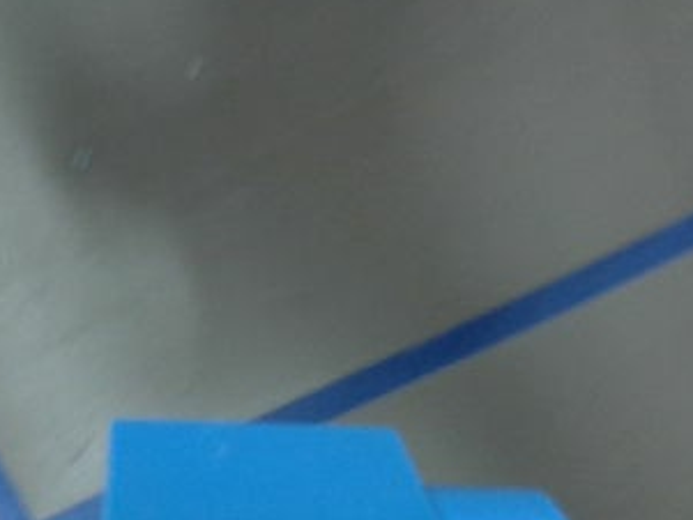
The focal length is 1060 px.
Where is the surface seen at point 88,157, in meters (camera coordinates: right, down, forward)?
(-0.071, -0.028, 0.289)

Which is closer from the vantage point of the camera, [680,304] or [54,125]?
[54,125]

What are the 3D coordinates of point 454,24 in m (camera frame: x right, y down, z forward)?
(0.029, -0.064, 0.294)

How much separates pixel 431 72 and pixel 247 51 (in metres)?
0.051

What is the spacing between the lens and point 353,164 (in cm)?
29.8

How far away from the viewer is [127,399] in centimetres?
30.4

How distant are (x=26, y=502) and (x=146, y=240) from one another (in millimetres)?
87

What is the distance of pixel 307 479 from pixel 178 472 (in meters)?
0.016

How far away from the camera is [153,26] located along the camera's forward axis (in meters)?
0.284

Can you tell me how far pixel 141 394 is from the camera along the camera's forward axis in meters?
0.304

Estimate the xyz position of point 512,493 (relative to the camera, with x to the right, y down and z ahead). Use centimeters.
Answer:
(2.2, 3.2, 14.6)

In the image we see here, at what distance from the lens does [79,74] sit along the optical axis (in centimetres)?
28.4

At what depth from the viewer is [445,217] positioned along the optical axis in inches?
12.00

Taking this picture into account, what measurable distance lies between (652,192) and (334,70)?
3.82 inches

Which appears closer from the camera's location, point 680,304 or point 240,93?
point 240,93

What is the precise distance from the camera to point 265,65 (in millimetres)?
290

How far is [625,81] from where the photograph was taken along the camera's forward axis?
0.304 metres

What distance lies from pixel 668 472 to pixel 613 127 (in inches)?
4.21

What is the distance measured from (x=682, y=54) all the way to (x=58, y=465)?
0.212 metres

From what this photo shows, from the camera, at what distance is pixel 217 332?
0.995 ft
